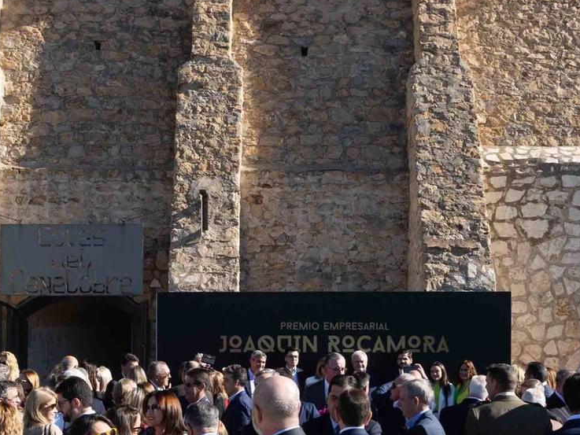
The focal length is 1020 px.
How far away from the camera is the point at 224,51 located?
16.8m

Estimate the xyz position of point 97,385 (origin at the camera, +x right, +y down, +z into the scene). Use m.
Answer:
(-1.90, 1.66, 9.88)

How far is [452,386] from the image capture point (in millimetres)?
11820

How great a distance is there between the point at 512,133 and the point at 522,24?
2.26 metres

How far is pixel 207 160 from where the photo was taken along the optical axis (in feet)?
51.5

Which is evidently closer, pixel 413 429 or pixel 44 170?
pixel 413 429

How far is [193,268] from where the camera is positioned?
1506 cm

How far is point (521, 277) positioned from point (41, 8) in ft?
30.4

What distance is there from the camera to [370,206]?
54.4 feet

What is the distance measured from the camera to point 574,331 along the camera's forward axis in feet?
51.7

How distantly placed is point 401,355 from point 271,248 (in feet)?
17.4

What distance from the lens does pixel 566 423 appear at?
496cm

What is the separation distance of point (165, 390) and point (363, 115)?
10.6 m

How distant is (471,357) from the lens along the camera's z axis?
12.4 m

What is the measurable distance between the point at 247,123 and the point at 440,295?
574cm

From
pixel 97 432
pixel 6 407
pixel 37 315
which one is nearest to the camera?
pixel 97 432

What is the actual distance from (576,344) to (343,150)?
15.6ft

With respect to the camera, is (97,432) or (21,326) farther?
(21,326)

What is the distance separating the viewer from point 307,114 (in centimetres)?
1724

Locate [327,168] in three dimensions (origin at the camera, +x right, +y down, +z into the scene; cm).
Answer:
(59, -76, 1676)

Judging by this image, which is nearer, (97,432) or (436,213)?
(97,432)

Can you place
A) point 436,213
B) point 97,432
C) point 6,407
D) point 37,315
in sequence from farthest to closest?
point 37,315
point 436,213
point 6,407
point 97,432

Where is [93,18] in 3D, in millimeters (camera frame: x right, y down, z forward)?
(-3405, -3403, 17875)
